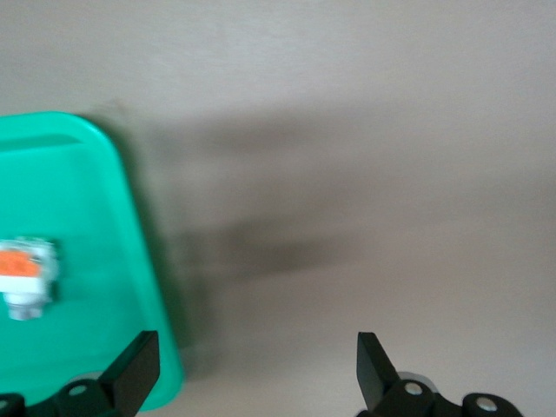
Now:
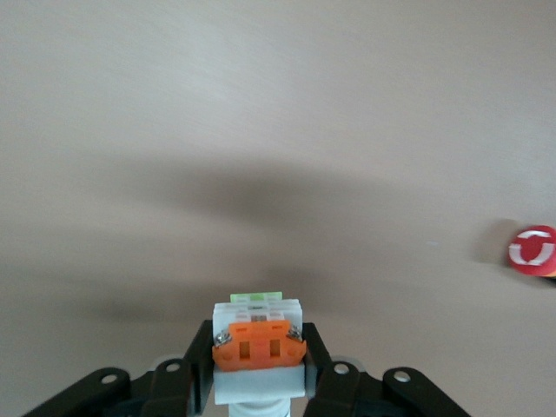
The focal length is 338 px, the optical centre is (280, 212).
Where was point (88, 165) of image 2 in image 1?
[413, 159]
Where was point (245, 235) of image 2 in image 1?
[532, 166]
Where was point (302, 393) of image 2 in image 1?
moved
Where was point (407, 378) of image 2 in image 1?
on the gripper
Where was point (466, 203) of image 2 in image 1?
out of view
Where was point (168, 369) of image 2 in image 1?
on the gripper
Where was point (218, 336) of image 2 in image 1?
moved
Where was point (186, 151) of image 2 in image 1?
[481, 120]
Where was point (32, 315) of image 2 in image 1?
[391, 280]
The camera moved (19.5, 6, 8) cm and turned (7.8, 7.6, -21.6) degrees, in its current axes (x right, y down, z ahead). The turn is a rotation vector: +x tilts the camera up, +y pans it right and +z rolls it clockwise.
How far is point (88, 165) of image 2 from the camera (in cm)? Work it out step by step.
In image 1: (413, 159)
Lens distortion: small
With the camera's turn undone = (413, 159) rotated by (-7.8, -7.6, 21.6) degrees = (365, 248)
Parallax in x = 365 - 88 = 277 px
Pixels from centre = 365 - 280 = 85 px
Depth = (focal length * move right - pixels from centre * move ahead) / parallax = (338 * 19.5 - 85 * 8) / 277 = (6591 - 680) / 277 = 5911 / 277 = 21.3 cm
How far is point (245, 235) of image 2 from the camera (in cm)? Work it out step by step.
In image 1: (532, 166)
Lens distortion: small
With the camera's turn undone = (532, 166) rotated by (-7.8, -7.6, 21.6) degrees = (462, 294)
Parallax in x = 462 - 245 = 217 px
Pixels from centre = 462 - 280 = 182 px
Depth = (focal length * move right - pixels from centre * move ahead) / parallax = (338 * 19.5 - 182 * 8) / 217 = (6591 - 1456) / 217 = 5135 / 217 = 23.7 cm
